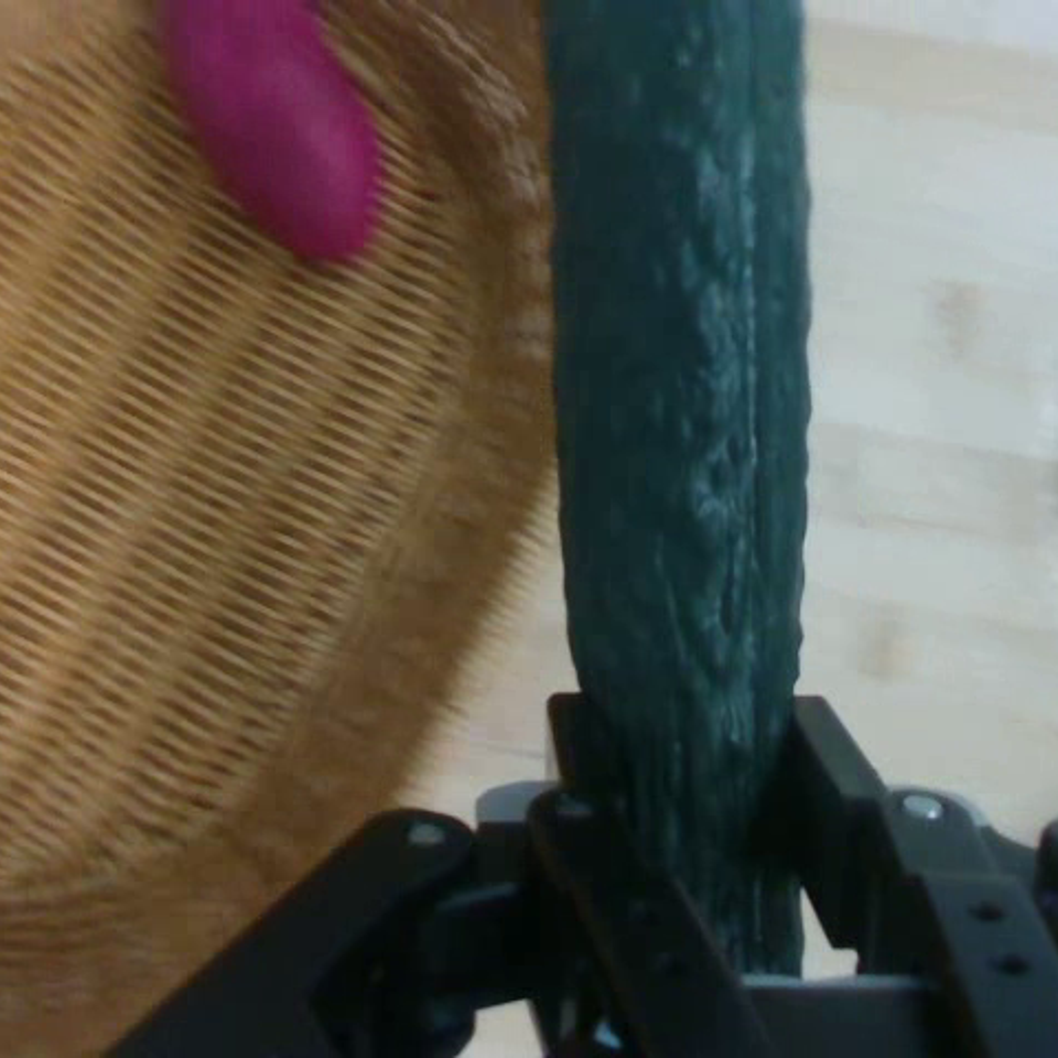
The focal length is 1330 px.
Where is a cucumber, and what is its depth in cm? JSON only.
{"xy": [679, 441], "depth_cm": 14.6}
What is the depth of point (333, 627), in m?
0.381
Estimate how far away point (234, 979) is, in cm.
10.7
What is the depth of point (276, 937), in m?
0.114
